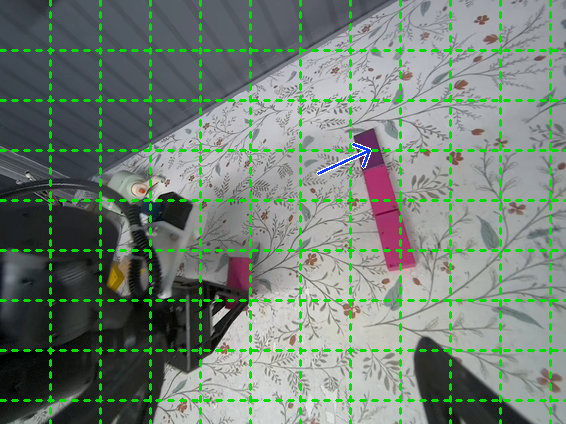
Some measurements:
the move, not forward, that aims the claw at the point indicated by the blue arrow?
Right 10.5 cm / up 0.0 cm
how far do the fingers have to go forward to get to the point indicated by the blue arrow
About 28.0 cm
